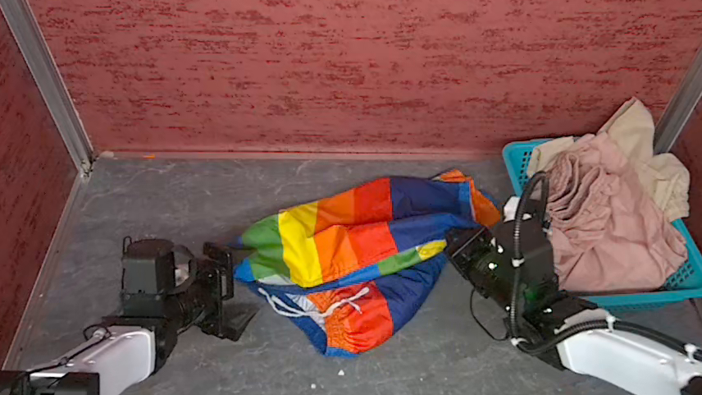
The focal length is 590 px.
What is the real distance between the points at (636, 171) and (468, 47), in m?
0.38
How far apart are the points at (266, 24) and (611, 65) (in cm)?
64.8
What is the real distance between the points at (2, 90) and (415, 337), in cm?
79.8
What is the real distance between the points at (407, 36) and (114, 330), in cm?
70.1
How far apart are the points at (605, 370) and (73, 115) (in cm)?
105.8
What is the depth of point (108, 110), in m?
1.20
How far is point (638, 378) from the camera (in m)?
0.57
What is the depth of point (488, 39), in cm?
106.1
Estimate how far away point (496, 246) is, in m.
0.71
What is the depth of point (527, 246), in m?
0.69
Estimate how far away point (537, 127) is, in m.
1.23
